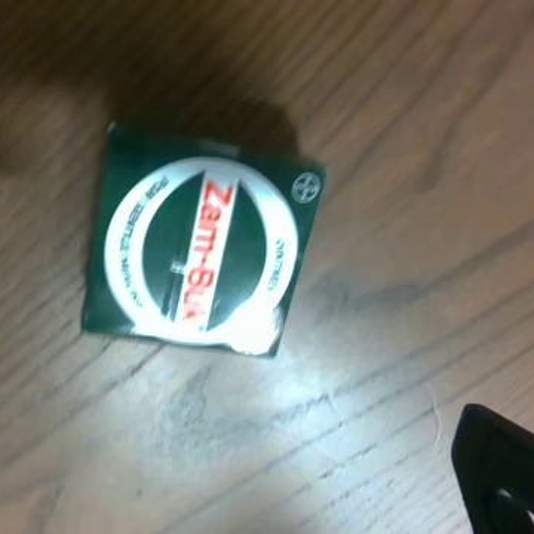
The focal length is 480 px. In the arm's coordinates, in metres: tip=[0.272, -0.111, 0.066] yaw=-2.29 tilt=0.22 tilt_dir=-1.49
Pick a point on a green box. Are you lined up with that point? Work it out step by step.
Green box: pixel (208, 208)
Where the gripper would land: (188, 332)
Gap right in the image ≈ 0.006 m
Gap up in the image ≈ 0.037 m
Image right, in the arm's axes = (cos(yaw), sin(yaw)) = (cos(-2.29), sin(-2.29)) = (-0.659, -0.752)
Image up, in the arm's axes = (-sin(yaw), cos(yaw)) = (0.752, -0.659)
Move = gap right × image right + gap up × image up = 0.006 × (-0.659, -0.752) + 0.037 × (0.752, -0.659) = (0.024, -0.029) m
New position = tip + move = (0.272, -0.111) + (0.024, -0.029) = (0.296, -0.140) m
Distance to move = √(0.024² + (-0.029)²) = 0.038 m
Lined up (within 0.02 m)? 0.038 ≥ 0.02, so no
